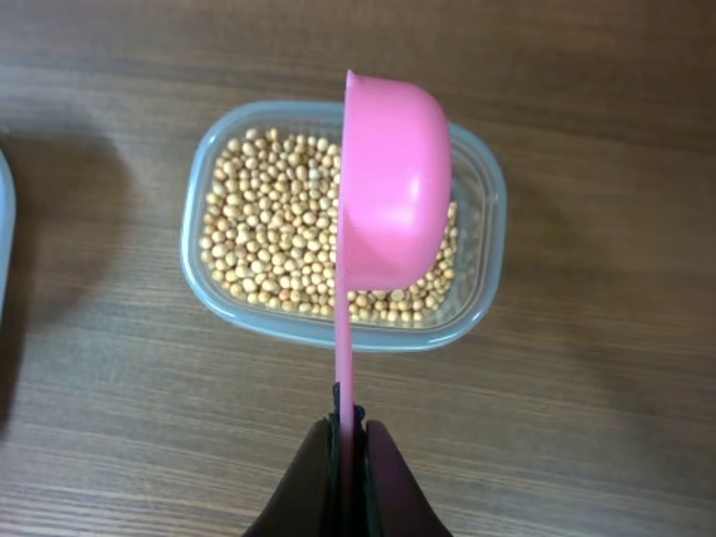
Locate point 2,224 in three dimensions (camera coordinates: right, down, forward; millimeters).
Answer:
(-222, -27, 295)

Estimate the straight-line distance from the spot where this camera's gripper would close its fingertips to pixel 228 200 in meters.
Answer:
0.181

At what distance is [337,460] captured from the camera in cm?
7.6

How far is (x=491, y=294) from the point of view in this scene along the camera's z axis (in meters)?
0.239

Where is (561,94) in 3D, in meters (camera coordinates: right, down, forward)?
(0.136, -0.116, 0.323)

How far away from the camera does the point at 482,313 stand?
0.783 ft

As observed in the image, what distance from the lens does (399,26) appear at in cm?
32.8

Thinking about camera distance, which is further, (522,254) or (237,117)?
(522,254)

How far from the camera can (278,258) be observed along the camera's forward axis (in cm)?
25.3

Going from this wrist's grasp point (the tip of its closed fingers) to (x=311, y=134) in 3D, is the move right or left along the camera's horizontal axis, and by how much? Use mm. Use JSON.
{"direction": "left", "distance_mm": 23}

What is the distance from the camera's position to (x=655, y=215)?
315mm

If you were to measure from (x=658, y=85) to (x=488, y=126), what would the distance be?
118 millimetres

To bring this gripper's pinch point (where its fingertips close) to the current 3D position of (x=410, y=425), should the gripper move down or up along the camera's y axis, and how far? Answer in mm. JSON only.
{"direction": "down", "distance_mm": 63}

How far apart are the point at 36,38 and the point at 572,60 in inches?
14.44

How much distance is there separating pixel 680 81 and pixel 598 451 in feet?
0.816

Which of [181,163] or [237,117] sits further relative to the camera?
[181,163]

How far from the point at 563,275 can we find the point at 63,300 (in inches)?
12.72

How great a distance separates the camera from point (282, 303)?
252mm

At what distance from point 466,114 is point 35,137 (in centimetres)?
29.0

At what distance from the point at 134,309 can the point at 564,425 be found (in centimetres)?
28.2

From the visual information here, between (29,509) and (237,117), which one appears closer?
(237,117)

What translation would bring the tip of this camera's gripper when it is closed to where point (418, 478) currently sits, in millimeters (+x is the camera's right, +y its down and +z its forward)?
(39, 95, 204)

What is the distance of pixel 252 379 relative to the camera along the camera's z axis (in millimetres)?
305

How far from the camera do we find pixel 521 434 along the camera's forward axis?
0.988 feet

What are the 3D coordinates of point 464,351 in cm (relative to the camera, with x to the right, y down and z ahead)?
(6.7, 5.2, 30.6)
